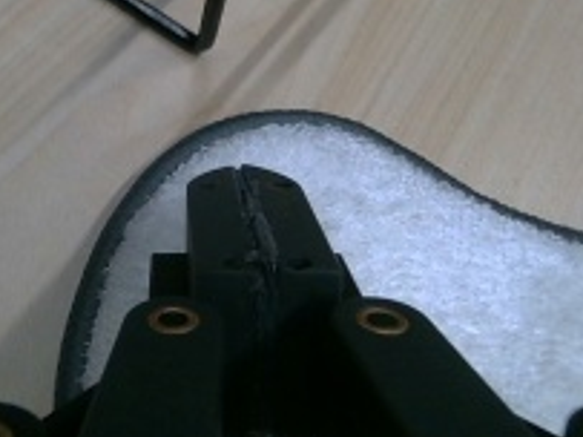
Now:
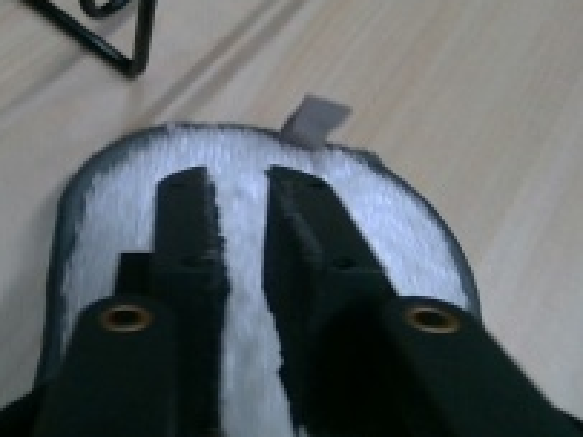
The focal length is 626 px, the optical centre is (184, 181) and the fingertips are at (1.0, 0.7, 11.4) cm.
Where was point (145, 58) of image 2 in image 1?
[213, 32]
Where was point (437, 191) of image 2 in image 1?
[545, 169]
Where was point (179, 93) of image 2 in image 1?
[249, 70]
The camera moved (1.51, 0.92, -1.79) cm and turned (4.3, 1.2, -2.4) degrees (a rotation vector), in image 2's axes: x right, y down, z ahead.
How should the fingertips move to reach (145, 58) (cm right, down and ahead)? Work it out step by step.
Match in image 1: (213, 32)
Lens distortion: small
With the camera's turn undone = (213, 32) rotated by (-4.3, -1.2, 2.4) degrees = (205, 82)
Disparity in x = 205 - 145 = 60 px
Pixels from centre = 205 - 184 = 21 px
Depth = (focal length * move right - pixels from centre * move ahead) / disparity = (626 * 1.51 - 21 * (-1.79)) / 60 = (945.26 - (-37.59)) / 60 = 982.85 / 60 = 16.4 cm
Right of the camera = (x - centre x) * depth / focal length = (145 - 184) * 16.4 / 626 = -1.0 cm
Down from the camera = (y - centre y) * depth / focal length = (58 - 181) * 16.4 / 626 = -3.2 cm
From the fingertips = (right, down, depth) - fingertips = (-1.0, -3.2, 16.4) - (1.0, 0.7, 11.4) = (-2.0, -3.9, 5.0) cm
Is that point where the fingertips would close? no
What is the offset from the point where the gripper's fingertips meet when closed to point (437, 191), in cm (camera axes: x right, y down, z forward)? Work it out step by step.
Match in image 1: (545, 169)
Lens distortion: small
With the camera's turn undone = (545, 169) rotated by (-4.3, -1.2, 2.4) degrees = (528, 231)
Disparity in x = 528 - 437 = 91 px
Pixels from centre = 528 - 184 = 344 px
Depth = (focal length * move right - pixels from centre * move ahead) / disparity = (626 * 1.51 - 344 * (-1.79)) / 91 = (945.26 - (-615.76)) / 91 = 1561.02 / 91 = 17.2 cm
Right of the camera = (x - centre x) * depth / focal length = (437 - 184) * 17.2 / 626 = 7.0 cm
Down from the camera = (y - centre y) * depth / focal length = (191 - 181) * 17.2 / 626 = 0.3 cm
From the fingertips = (right, down, depth) - fingertips = (7.0, 0.3, 17.2) - (1.0, 0.7, 11.4) = (6.0, -0.4, 5.8) cm
Is that point where the fingertips would close? no
